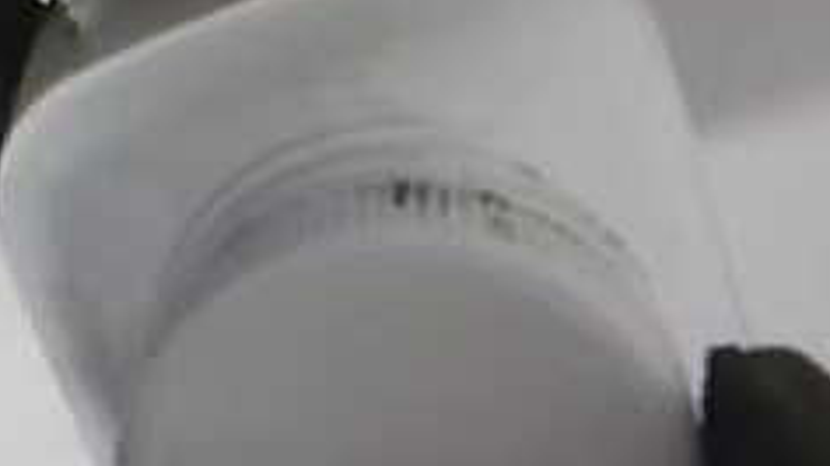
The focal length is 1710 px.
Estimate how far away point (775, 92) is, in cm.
23.7
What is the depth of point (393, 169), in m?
0.121
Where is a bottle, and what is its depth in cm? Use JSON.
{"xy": [355, 222], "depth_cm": 11.4}
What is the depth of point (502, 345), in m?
0.113
